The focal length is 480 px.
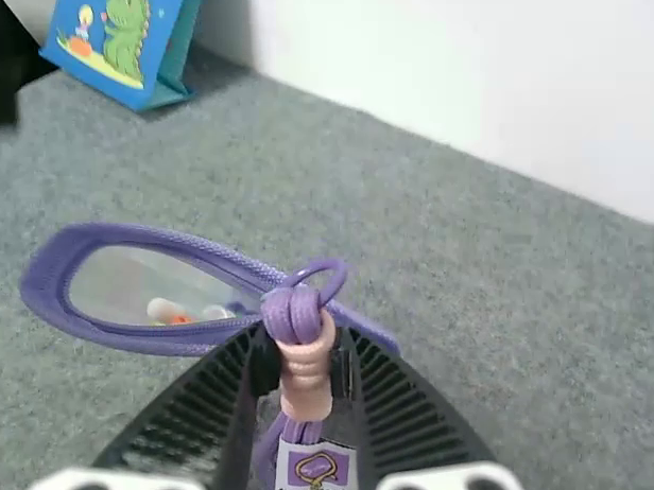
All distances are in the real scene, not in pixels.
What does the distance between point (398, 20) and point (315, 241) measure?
9.54 inches

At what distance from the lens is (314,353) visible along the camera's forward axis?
0.382ft

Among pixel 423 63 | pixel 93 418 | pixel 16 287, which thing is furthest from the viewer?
pixel 423 63

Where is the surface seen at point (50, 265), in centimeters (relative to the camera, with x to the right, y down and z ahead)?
(-9.0, 0.7, 15.9)

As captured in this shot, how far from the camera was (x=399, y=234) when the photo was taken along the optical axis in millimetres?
429

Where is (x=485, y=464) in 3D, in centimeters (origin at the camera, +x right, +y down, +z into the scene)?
(2.6, 3.6, 7.8)

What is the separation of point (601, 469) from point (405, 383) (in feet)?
0.891

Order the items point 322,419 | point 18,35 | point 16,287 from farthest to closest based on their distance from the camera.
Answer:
point 18,35, point 16,287, point 322,419

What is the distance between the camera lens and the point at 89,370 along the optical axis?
1.123 ft

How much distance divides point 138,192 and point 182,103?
0.161 meters

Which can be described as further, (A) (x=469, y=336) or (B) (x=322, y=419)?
(A) (x=469, y=336)

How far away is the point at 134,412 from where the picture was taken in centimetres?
32.1

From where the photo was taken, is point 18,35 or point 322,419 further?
point 18,35

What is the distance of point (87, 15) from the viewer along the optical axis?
2.034 feet

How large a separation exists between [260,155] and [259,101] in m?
0.108

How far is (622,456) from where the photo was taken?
11.74 inches

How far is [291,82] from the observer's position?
60.7cm

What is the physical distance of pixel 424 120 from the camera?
0.521 meters

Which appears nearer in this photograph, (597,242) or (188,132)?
(597,242)

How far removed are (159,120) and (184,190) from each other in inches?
5.24

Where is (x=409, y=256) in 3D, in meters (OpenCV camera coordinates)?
(0.071, 0.010, 0.412)

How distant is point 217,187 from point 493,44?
0.291m

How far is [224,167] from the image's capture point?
0.495 meters
